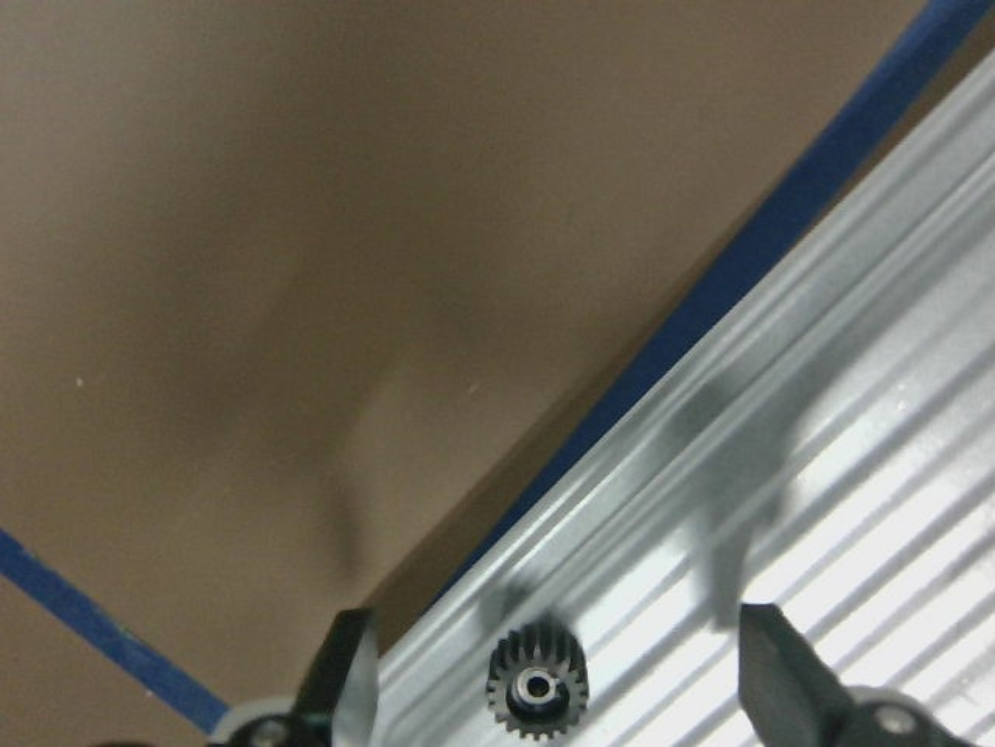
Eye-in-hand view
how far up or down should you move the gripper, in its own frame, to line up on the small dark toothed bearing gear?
0.3 inches down relative to the gripper axis.
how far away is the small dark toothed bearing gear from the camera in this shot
Somewhere near 6.2 inches.
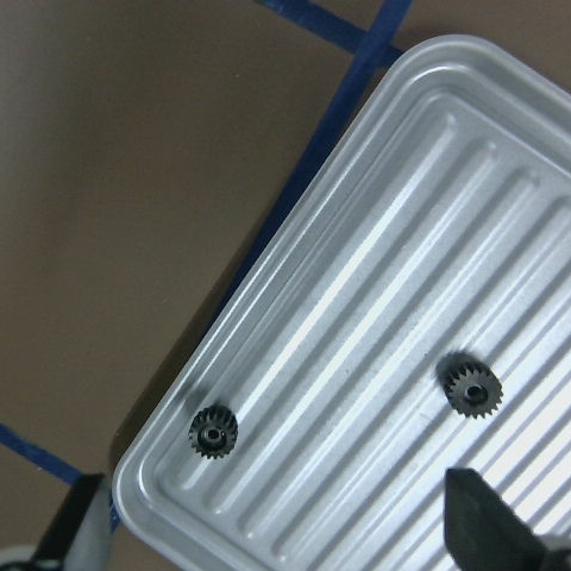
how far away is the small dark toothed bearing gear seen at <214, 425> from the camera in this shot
Somewhere near 9.8 inches.
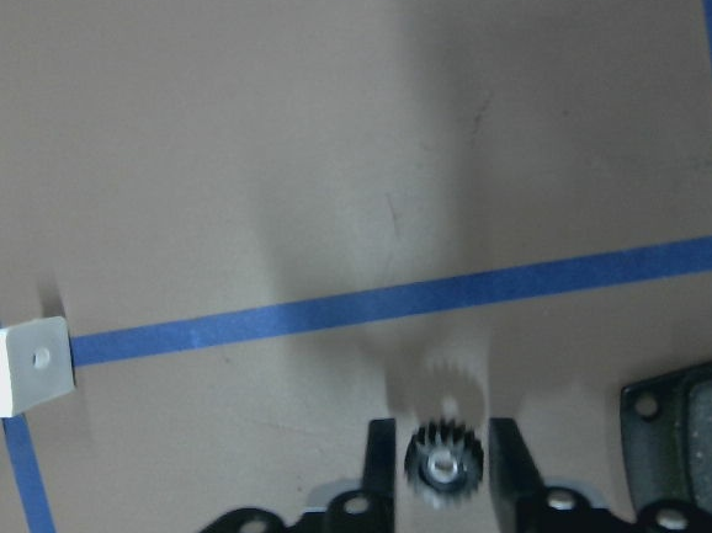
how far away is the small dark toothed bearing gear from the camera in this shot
Somewhere near 6.3 inches.
